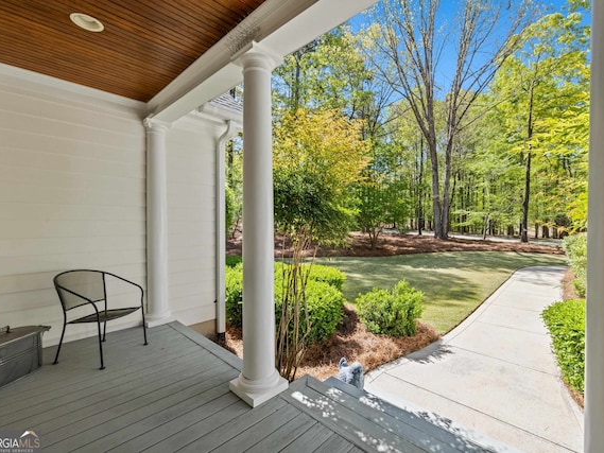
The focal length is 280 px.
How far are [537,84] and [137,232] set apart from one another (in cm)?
1096

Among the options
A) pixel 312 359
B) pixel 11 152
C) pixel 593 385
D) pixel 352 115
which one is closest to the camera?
pixel 593 385

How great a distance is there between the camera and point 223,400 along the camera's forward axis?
197cm

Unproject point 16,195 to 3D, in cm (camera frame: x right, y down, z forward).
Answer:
(-257, -28, 267)

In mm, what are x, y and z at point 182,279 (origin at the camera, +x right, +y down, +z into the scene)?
(-1513, 675, 3665)

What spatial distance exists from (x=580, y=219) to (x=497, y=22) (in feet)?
28.6

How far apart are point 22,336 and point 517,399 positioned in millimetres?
4390

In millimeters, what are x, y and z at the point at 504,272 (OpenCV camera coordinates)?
(5451, 1225, 7362)

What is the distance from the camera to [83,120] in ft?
9.81

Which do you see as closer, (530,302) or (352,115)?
(530,302)

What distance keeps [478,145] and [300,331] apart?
12.1m

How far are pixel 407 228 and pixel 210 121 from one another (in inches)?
406

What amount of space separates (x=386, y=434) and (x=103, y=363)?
7.61 ft

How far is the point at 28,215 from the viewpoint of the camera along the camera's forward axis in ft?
8.94

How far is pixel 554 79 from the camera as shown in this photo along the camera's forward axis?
7.67 m

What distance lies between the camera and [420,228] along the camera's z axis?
1340 centimetres

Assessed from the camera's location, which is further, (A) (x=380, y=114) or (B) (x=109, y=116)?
(A) (x=380, y=114)

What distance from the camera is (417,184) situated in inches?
486

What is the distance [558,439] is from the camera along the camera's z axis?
2.16 metres

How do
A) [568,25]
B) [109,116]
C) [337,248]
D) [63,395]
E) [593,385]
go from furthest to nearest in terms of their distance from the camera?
1. [337,248]
2. [568,25]
3. [109,116]
4. [63,395]
5. [593,385]

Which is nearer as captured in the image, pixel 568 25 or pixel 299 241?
pixel 299 241

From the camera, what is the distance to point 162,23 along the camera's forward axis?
1.88 m

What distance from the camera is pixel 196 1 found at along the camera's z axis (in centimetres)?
167
